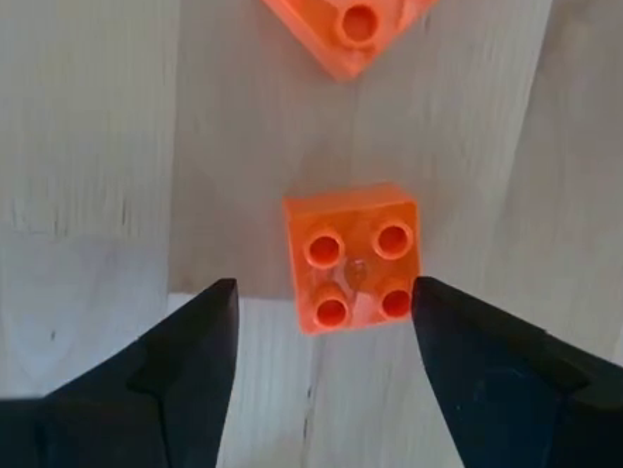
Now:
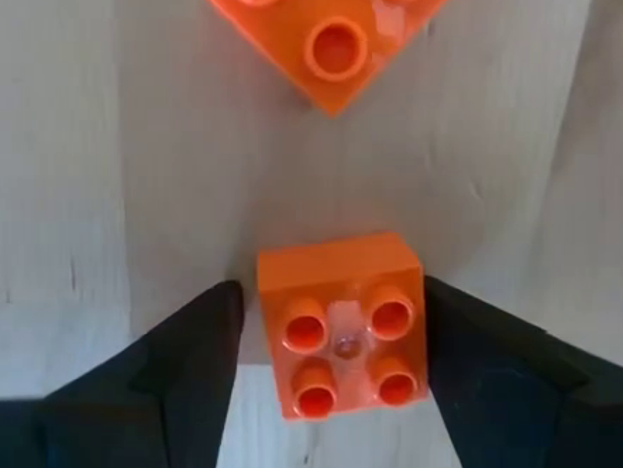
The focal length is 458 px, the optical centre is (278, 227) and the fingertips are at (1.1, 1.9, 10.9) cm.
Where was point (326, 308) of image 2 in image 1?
[341, 233]
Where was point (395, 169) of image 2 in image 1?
[397, 132]
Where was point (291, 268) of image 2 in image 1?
[313, 201]
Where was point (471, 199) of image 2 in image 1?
[457, 161]
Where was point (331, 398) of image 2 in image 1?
[344, 310]
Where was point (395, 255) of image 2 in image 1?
[396, 193]
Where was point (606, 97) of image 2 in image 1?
[562, 84]
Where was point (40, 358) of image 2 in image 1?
[86, 286]
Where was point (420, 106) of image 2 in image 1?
[419, 81]
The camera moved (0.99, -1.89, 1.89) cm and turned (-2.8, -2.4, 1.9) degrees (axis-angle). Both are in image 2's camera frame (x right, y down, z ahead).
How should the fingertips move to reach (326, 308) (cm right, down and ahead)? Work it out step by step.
In image 1: (341, 233)
Lens distortion: small
With the camera's turn undone = (341, 233) rotated by (2.8, 2.4, -1.9) degrees = (361, 208)
Shift in y = 208 − 308 = -100 px
Pixels from centre = 208 − 227 = -19 px
Depth = (focal length × move down − pixels from centre × move ahead) / shift = (458 × (-1.89) − (-19) × 1.89) / (-100) = (-865.62 − (-35.91)) / (-100) = -829.71 / (-100) = 8.3 cm
Right of the camera = (x − centre x) × depth / focal length = (326 − 278) × 8.3 / 458 = 0.9 cm
Down from the camera = (y − centre y) × depth / focal length = (308 − 227) × 8.3 / 458 = 1.5 cm
From the fingertips = (right, down, depth) − fingertips = (0.9, 1.5, 8.3) − (1.1, 1.9, 10.9) = (-0.2, -0.4, -2.6) cm
Between the fingers? maybe
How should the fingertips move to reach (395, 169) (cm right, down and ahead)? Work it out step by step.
In image 1: (397, 132)
Lens distortion: small
With the camera's turn undone = (397, 132) rotated by (2.8, 2.4, -1.9) degrees = (416, 103)
Shift in y = 103 − 169 = -66 px
Pixels from centre = 103 − 227 = -124 px
Depth = (focal length × move down − pixels from centre × move ahead) / shift = (458 × (-1.89) − (-124) × 1.89) / (-66) = (-865.62 − (-234.36)) / (-66) = -631.26 / (-66) = 9.6 cm
Right of the camera = (x − centre x) × depth / focal length = (395 − 278) × 9.6 / 458 = 2.5 cm
Down from the camera = (y − centre y) × depth / focal length = (169 − 227) × 9.6 / 458 = -1.2 cm
From the fingertips = (right, down, depth) − fingertips = (2.5, -1.2, 9.6) − (1.1, 1.9, 10.9) = (1.4, -3.1, -1.3) cm
Between the fingers? no
